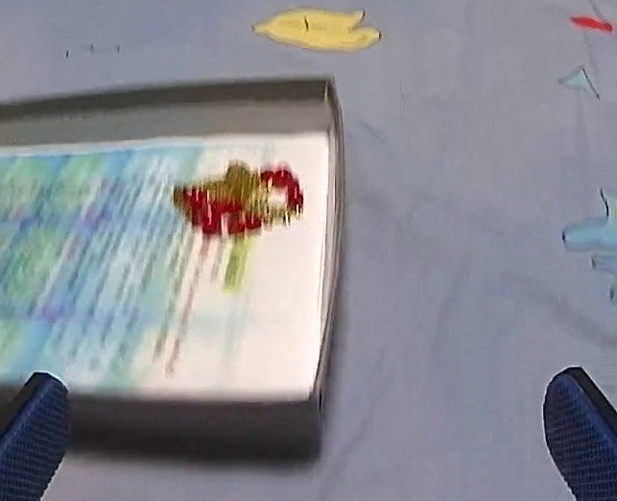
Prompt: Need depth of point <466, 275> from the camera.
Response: 0.242 m

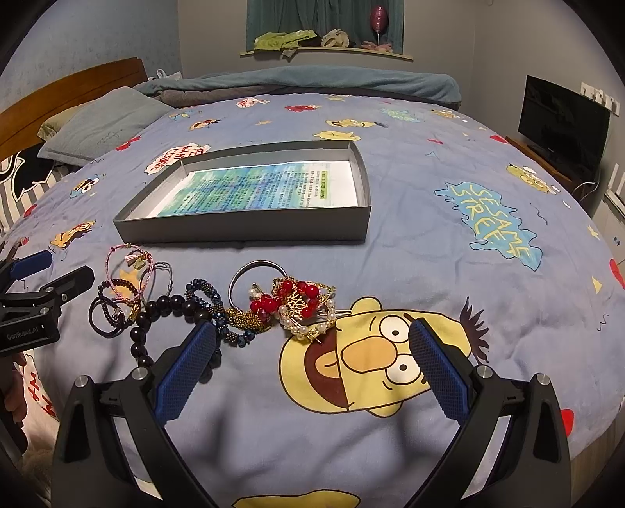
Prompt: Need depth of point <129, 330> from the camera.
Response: 0.168 m

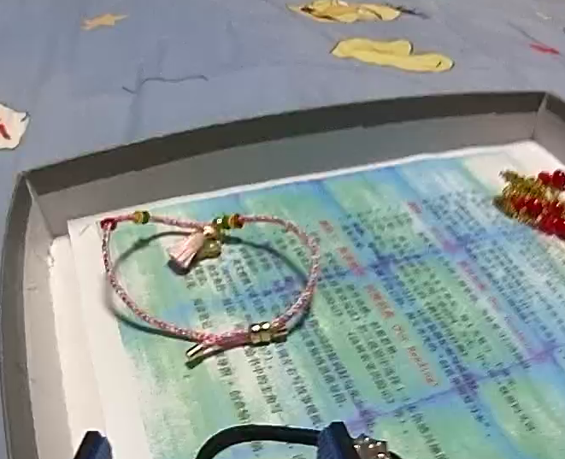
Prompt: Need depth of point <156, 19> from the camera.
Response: 0.469 m

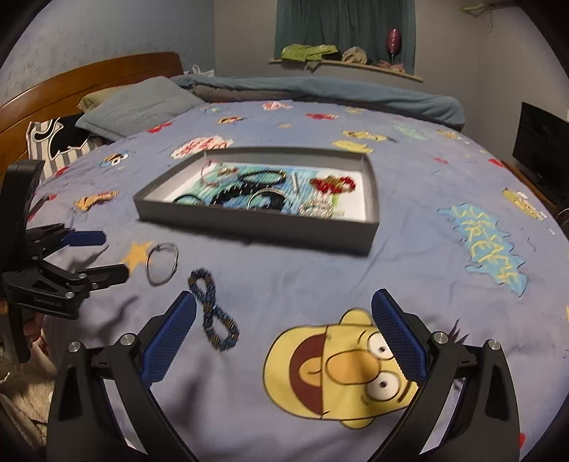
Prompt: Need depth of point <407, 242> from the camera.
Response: 0.201 m

